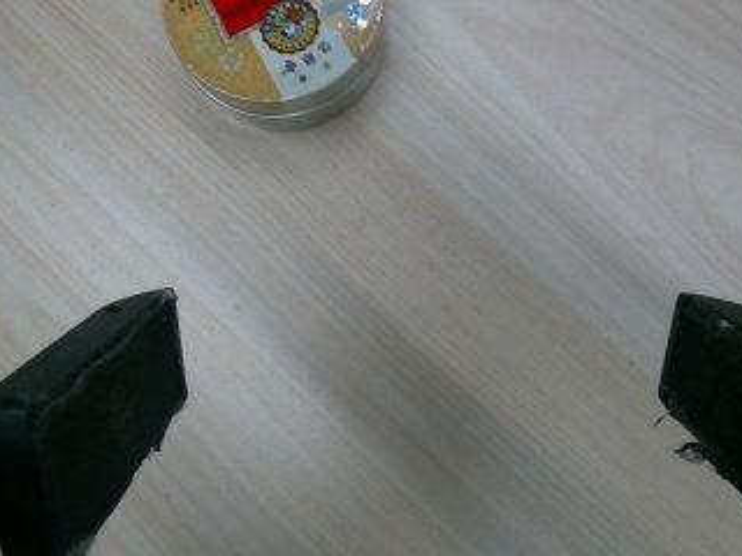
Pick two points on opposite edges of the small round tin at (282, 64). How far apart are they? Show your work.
Real span ≈ 5.9 cm
Edges: (186, 64), (379, 64)
Span in pixels = 379 - 186 = 193 px
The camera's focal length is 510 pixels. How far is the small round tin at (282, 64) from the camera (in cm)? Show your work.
Depth = focal length * real span / span in pixels = 510 * 5.9 / 193 = 15.6 cm
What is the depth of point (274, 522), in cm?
16.2
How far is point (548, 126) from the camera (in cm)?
16.9
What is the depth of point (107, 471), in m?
0.068
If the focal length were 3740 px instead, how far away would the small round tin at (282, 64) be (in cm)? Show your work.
Depth = focal length * real span / span in pixels = 3740 * 5.9 / 193 = 114.3 cm
